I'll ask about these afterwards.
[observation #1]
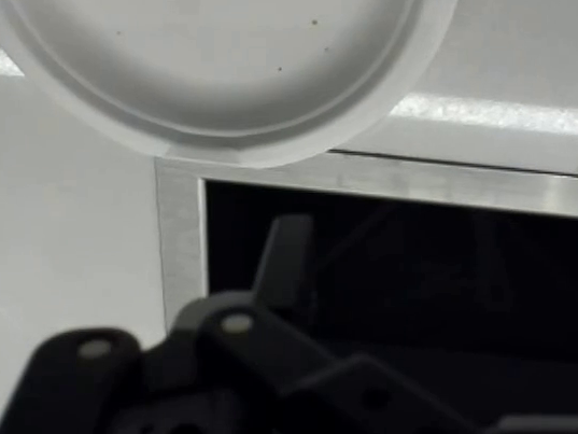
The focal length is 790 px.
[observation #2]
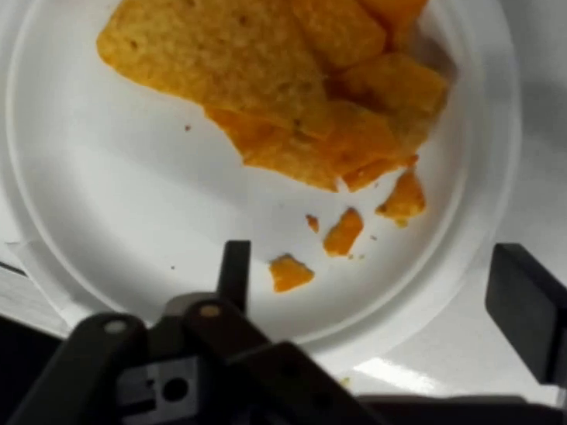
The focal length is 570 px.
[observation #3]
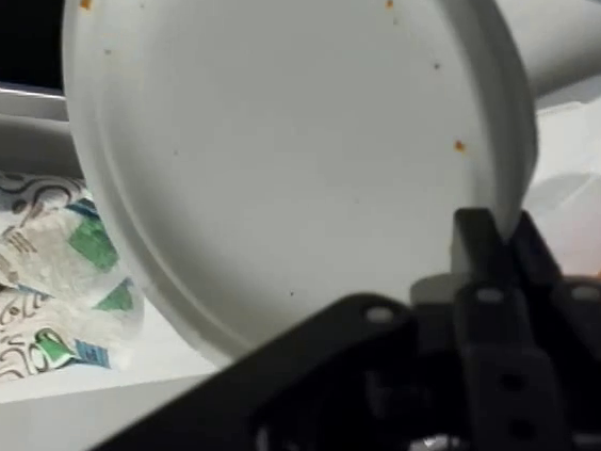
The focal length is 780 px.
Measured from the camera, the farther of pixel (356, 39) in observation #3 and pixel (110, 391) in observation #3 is pixel (110, 391) in observation #3.
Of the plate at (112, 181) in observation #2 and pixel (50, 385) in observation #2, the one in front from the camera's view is pixel (50, 385) in observation #2.
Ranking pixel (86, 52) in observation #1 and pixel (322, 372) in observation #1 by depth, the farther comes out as pixel (86, 52) in observation #1.
